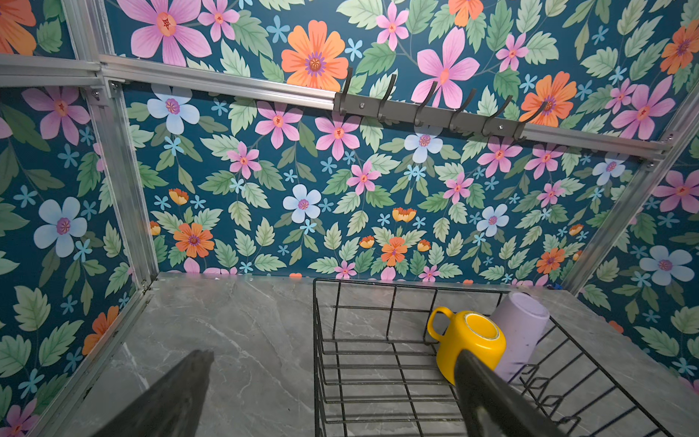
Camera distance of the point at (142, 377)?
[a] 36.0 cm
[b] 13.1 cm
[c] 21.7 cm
a
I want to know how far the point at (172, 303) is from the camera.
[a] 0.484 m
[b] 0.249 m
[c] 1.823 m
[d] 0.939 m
a
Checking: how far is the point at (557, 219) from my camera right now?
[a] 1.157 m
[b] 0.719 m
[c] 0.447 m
b
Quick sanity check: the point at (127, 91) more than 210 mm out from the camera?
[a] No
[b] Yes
b
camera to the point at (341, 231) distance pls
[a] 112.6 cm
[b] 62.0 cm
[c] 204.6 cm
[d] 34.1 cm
b
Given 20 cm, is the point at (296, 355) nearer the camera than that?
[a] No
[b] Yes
a
